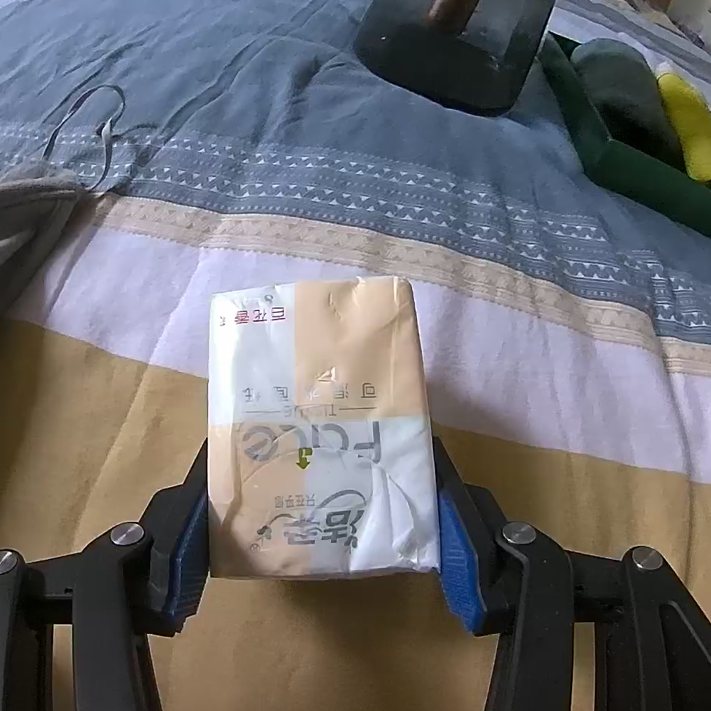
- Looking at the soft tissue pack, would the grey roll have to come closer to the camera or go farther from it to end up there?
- Closer.
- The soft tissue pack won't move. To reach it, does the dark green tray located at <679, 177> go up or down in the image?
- Down.
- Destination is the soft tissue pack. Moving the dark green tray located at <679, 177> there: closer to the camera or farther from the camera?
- Closer.
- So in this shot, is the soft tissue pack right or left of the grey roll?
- Left.
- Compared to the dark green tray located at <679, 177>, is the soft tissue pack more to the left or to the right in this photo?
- Left.
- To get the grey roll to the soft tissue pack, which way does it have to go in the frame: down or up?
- Down.
